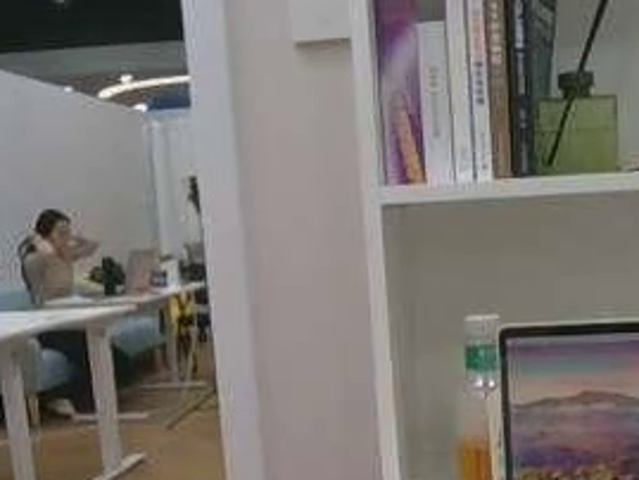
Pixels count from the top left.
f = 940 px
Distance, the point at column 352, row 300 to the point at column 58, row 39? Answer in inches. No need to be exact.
227 in
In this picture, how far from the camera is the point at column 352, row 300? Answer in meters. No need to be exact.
1.21 m
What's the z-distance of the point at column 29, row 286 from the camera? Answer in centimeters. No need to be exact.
518 cm
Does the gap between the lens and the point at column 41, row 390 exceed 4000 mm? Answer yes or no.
yes
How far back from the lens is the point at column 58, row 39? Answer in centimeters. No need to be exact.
655 cm
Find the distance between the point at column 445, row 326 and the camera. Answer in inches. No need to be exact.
47 in
